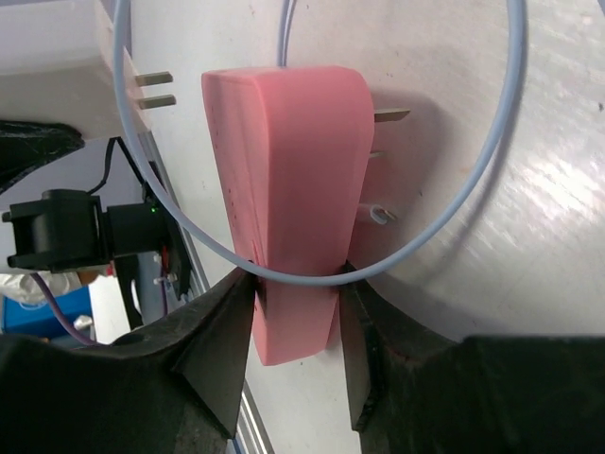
Less than 20 cm from the camera: is that where point 330,312 is? yes
Less than 15 cm from the camera: is that where point 527,25 is? yes
Less than 30 cm from the camera: is that where point 457,226 is? yes
Less than 6 cm from the camera: is that where point 411,66 is? no
Less than 20 cm from the camera: is that where point 441,189 is? yes
